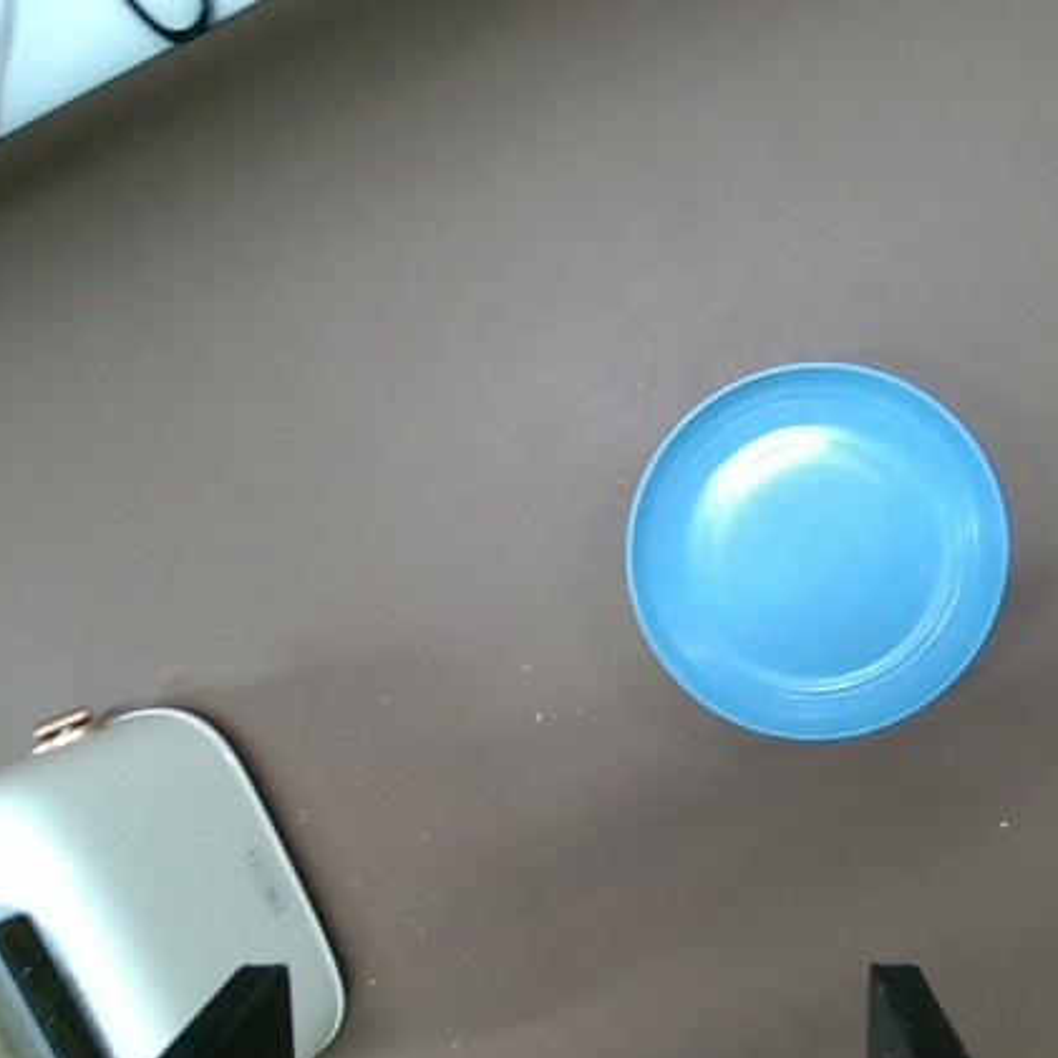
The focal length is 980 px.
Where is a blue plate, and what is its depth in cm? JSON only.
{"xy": [819, 517], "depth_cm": 52.8}
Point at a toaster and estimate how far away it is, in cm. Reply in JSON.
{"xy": [102, 875], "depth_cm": 43.7}
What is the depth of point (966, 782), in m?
0.55
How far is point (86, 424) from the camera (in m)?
0.56
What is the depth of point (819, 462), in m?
0.52
